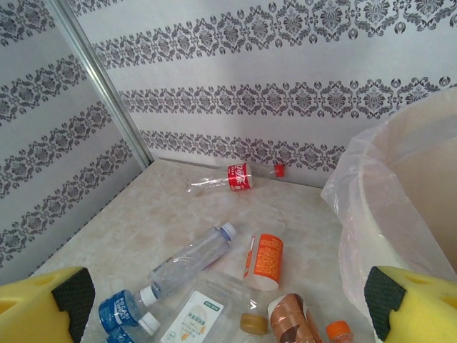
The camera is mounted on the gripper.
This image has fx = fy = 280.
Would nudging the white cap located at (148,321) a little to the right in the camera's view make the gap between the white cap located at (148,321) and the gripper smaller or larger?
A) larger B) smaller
B)
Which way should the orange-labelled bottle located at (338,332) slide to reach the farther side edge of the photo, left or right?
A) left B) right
A)
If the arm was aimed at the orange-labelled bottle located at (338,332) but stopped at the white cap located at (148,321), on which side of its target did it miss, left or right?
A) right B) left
B)
